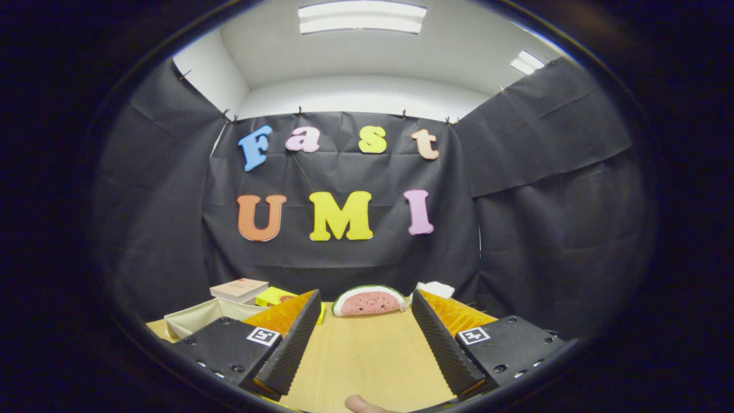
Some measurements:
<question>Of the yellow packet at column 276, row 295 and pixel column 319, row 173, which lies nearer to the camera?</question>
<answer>The yellow packet at column 276, row 295, I think.</answer>
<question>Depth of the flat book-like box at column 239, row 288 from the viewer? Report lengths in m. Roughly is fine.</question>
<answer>It's roughly 0.57 m from the lens.</answer>
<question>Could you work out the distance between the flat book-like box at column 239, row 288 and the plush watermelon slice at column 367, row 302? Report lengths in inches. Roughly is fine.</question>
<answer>I'd say 22 in.</answer>
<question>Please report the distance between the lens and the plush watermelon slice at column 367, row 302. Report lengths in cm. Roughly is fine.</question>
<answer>63 cm.</answer>
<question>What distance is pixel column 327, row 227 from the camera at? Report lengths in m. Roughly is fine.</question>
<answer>About 1.03 m from the camera.</answer>
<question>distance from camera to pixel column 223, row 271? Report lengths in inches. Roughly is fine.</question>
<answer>Estimated at 32 in.</answer>
